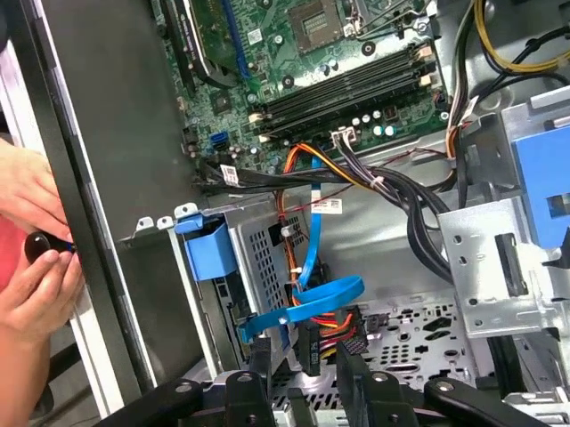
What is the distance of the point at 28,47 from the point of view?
0.722 feet

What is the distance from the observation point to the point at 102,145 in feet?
0.813

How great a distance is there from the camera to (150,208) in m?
0.285

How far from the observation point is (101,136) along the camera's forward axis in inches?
9.81

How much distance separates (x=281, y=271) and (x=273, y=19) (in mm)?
229

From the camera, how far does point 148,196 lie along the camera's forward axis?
28.7 cm

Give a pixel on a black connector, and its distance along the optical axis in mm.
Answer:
[312,342], 168 mm

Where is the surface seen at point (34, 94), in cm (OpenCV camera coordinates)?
(-15.9, -7.9, 22.4)

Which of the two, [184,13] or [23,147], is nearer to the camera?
[184,13]

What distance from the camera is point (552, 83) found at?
264 mm

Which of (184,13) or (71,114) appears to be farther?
(184,13)

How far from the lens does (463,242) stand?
0.159m

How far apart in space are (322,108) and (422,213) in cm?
13.2

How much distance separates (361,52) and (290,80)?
0.216 feet

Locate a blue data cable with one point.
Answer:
[313, 305]

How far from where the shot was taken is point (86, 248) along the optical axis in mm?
227

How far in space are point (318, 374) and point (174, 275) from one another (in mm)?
177

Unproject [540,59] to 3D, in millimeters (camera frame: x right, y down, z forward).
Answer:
(193, -119, 263)

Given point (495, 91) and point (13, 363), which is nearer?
point (495, 91)
